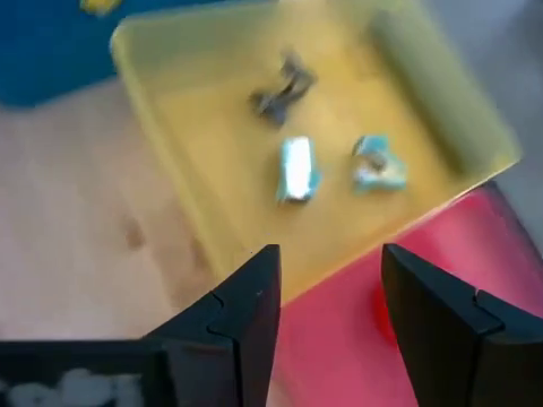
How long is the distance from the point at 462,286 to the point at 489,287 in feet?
0.914

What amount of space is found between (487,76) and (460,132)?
2.027 metres

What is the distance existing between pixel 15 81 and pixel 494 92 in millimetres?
2258

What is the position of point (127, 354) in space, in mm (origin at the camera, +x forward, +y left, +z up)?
(36, 14, -14)

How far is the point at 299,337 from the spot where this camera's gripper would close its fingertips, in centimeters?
16.0

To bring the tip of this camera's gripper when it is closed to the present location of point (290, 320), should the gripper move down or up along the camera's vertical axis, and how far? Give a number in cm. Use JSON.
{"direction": "down", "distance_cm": 6.2}

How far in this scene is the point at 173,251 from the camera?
250 millimetres

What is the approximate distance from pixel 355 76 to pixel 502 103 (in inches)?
80.06

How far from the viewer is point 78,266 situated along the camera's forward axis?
233mm

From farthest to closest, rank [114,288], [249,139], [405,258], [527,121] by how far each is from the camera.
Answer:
[527,121]
[249,139]
[114,288]
[405,258]

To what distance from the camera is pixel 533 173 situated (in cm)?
183.4

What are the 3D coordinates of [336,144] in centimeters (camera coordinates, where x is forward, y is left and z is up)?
(31.5, -5.7, 5.1)

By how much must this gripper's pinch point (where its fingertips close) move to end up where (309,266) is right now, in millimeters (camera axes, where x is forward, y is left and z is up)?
(164, -8, -28)

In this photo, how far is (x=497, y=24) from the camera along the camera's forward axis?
212.9cm

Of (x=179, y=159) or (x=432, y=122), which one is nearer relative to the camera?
(x=179, y=159)

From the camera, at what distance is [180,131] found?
28.0 centimetres

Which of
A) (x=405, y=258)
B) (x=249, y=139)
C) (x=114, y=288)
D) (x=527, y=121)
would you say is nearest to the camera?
(x=405, y=258)

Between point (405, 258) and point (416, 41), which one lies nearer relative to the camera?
point (405, 258)

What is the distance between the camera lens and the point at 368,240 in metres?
0.292

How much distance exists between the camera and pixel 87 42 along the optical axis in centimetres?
23.1

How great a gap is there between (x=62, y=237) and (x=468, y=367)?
0.239m

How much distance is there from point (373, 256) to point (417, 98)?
0.164m

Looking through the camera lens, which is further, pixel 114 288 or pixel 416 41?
pixel 416 41

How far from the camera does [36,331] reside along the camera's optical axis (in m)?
0.216

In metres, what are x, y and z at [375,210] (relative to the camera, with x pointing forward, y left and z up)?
(0.303, -0.087, -0.006)

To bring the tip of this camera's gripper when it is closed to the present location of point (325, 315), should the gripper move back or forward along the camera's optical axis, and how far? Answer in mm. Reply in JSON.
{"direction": "forward", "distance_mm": 152}

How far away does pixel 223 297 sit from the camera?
75 millimetres
